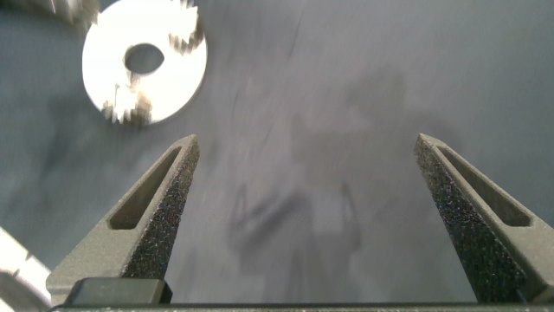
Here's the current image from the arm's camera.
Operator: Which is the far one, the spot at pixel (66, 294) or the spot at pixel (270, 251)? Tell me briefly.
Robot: The spot at pixel (270, 251) sits farther back.
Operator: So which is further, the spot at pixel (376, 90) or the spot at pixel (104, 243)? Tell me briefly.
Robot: The spot at pixel (376, 90) is deeper.
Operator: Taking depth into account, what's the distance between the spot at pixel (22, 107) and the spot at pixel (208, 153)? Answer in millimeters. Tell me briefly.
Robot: ~224 mm
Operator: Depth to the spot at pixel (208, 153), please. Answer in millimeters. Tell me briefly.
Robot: Maybe 301 mm.
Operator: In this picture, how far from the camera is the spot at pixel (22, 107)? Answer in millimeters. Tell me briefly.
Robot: Its depth is about 317 mm.
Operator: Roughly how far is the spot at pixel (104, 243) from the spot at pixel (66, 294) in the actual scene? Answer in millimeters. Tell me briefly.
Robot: Roughly 13 mm in a straight line.
